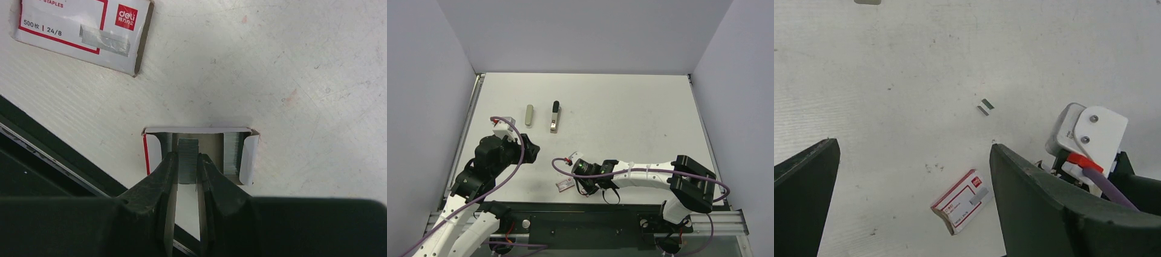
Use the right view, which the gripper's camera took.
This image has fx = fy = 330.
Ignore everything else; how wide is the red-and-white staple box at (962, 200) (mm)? approximately 41 millimetres
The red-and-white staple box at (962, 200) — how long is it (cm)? approximately 6.1 centimetres
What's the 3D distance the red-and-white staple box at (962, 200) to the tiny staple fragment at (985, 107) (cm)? approximately 11.8 centimetres
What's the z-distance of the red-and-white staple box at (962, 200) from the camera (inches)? approximately 14.1 inches
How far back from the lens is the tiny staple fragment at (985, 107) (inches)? approximately 15.9 inches
